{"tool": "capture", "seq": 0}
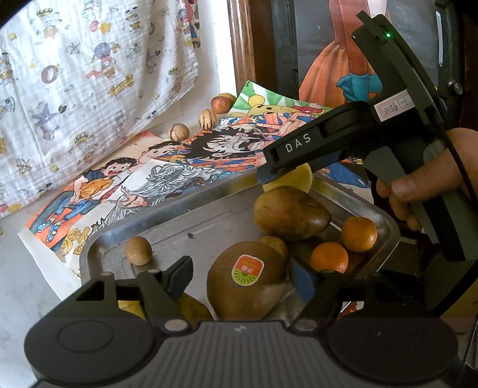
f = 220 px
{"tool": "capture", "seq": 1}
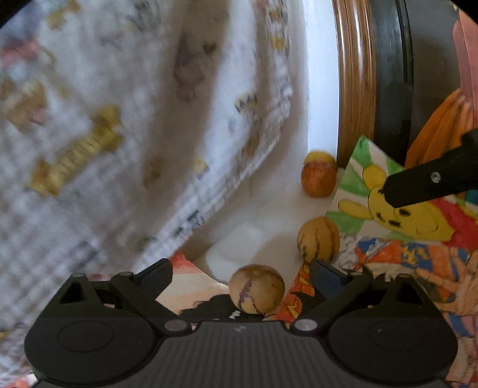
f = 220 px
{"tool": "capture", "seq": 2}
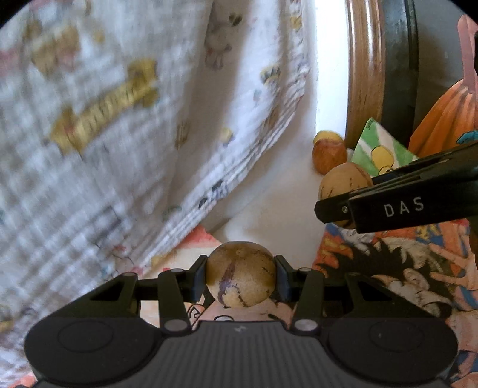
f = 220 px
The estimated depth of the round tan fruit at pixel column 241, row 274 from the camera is 12.2 centimetres.
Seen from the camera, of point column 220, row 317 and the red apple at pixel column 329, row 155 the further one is the red apple at pixel column 329, row 155.
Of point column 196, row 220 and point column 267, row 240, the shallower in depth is point column 196, row 220.
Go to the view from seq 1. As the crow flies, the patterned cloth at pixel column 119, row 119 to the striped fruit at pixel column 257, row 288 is 16.4 centimetres.
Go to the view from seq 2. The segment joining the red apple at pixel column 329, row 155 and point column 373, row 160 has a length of 11.0 centimetres.
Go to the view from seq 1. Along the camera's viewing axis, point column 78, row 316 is 5.2 centimetres out.
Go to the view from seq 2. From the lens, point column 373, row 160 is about 36.1 centimetres away.
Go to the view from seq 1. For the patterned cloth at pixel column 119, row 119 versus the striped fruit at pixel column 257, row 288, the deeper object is the striped fruit.
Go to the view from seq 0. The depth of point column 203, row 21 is 54.4 centimetres.
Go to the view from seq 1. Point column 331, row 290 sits 10.6 centimetres from the camera.
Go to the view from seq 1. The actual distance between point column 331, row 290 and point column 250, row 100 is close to 19.2 centimetres.
